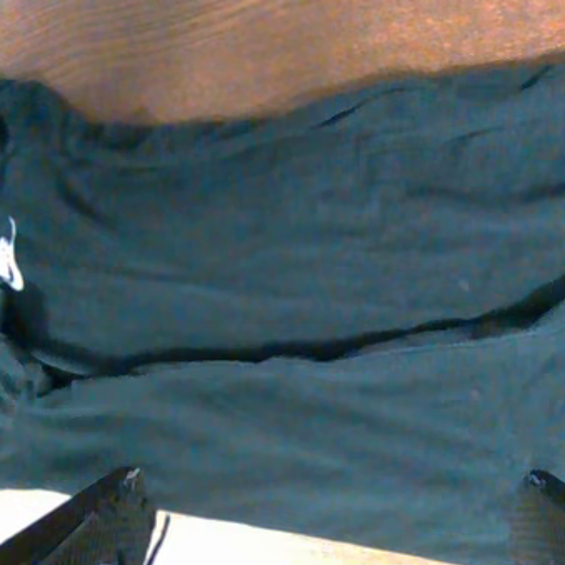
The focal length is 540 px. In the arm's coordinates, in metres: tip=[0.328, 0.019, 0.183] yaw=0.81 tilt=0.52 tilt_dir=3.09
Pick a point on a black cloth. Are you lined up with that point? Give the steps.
Black cloth: at (389, 297)
Where the gripper would land: (463, 354)
Gap right in the picture ≈ -0.039 m
Gap up in the picture ≈ 0.028 m
Picture right, in the arm's axes = (cos(yaw), sin(yaw)) = (cos(0.81), sin(0.81)) = (0.689, 0.724)
Picture up, in the arm's axes = (-sin(yaw), cos(yaw)) = (-0.724, 0.689)
Move = gap right × picture right + gap up × picture up = -0.039 × (0.689, 0.724) + 0.028 × (-0.724, 0.689) = (-0.047, -0.009) m
Goal = tip + move = (0.328, 0.019) + (-0.047, -0.009) = (0.281, 0.010) m
Length of the move = √((-0.047)² + (-0.009)²) = 0.048 m
Lined up (within 0.02 m)? 0.048 ≥ 0.02, so no
